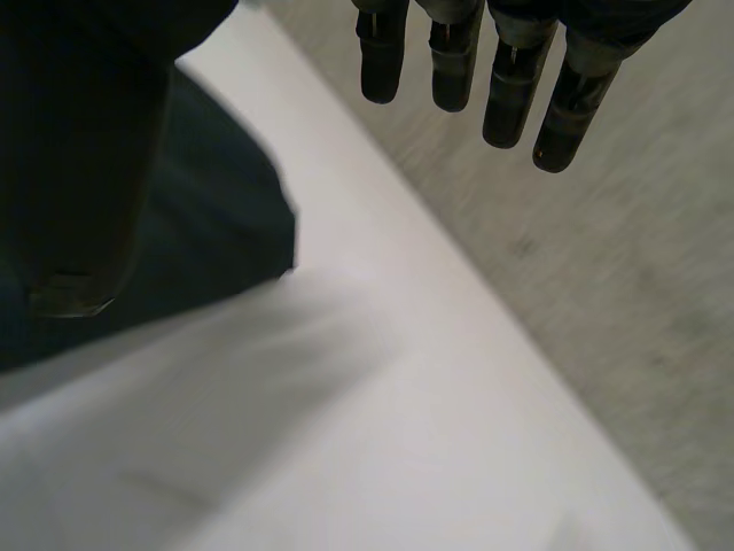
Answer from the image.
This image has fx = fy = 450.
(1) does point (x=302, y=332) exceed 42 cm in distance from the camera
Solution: no
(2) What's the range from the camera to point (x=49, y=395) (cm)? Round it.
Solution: 17 cm or so.
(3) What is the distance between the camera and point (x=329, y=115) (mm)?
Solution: The depth is 622 mm.
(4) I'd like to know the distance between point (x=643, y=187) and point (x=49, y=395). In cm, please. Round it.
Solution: ~58 cm
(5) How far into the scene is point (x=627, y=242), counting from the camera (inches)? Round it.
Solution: Estimated at 21 in.
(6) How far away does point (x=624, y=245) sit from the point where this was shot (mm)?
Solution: The camera is 531 mm from point (x=624, y=245).
